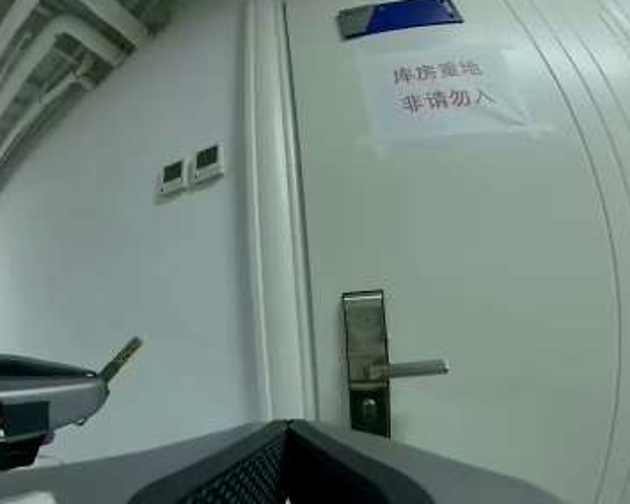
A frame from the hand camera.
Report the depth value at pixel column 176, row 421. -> 50.2 centimeters.
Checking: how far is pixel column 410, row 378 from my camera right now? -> 39.6 centimeters.
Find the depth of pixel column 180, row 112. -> 68.2 centimeters.
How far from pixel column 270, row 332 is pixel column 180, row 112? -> 65.9 centimeters.
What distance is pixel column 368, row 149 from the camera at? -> 49.4 centimeters.
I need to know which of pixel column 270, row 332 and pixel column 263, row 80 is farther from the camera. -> Pixel column 263, row 80.
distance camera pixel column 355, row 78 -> 53.2 centimeters.
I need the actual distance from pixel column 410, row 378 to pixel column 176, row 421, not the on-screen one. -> 53.2 centimeters.
